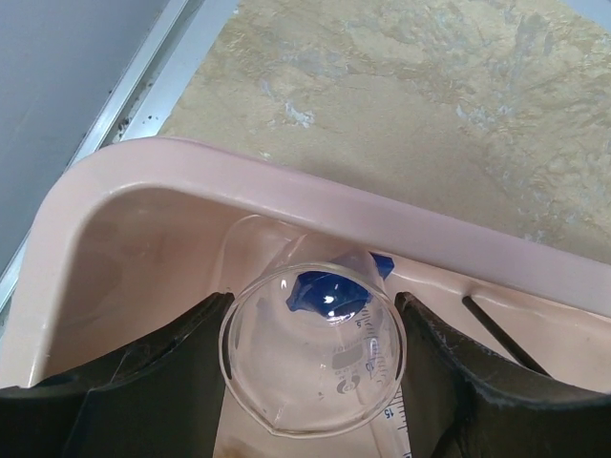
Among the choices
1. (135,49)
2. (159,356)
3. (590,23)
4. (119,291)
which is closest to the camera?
(159,356)

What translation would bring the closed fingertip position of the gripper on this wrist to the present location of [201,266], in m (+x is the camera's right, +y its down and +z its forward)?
(-0.051, -0.009, 0.044)

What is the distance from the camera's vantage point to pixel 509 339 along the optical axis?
22.6 cm

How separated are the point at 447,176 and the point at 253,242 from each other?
0.115 m

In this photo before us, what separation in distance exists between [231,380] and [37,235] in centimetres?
7.1

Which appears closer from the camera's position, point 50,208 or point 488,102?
point 50,208

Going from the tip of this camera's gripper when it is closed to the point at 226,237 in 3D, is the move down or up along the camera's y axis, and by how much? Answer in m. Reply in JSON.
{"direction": "up", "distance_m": 0.022}

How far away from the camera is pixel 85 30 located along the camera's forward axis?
0.246 meters

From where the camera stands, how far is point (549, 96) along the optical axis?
0.221m

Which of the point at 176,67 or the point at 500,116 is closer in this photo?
the point at 500,116

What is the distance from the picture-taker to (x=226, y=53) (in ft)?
0.791

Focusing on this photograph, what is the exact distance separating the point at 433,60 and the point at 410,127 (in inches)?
1.56

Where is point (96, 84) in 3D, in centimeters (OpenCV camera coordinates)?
(-13.4, -9.3, 27.4)

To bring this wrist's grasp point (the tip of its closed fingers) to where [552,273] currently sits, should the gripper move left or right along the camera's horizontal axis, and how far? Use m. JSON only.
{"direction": "right", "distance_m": 0.053}

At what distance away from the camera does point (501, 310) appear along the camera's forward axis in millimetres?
226

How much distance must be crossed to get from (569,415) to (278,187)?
0.070 meters

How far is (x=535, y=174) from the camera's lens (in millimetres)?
224

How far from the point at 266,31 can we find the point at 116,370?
0.693 ft

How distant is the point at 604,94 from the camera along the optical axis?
21.8 centimetres

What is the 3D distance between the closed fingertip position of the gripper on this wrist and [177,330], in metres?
0.056

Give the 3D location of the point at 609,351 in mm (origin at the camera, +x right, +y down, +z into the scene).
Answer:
(175, 71, 220)

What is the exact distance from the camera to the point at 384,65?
0.231 m

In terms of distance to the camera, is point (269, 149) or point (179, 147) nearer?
point (179, 147)

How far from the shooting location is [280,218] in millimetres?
95

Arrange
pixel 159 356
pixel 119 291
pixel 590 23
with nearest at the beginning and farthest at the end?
pixel 159 356 < pixel 119 291 < pixel 590 23

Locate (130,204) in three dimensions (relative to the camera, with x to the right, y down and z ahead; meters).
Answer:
(-0.043, -0.006, 0.105)

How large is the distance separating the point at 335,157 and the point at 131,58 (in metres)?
0.154
